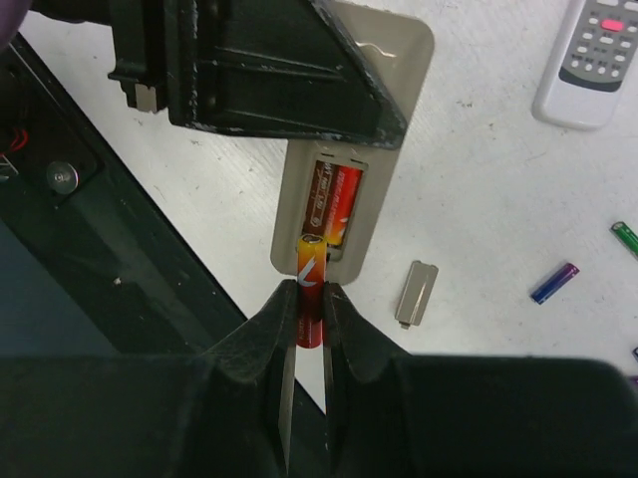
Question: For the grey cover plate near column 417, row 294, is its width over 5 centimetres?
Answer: no

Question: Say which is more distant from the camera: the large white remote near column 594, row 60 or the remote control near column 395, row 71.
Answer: the large white remote

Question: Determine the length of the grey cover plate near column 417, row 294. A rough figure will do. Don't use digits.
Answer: six centimetres

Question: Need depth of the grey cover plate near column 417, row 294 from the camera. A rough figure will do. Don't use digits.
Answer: thirty-five centimetres

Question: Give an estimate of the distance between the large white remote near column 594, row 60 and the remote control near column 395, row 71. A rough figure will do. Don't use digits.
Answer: twenty-three centimetres

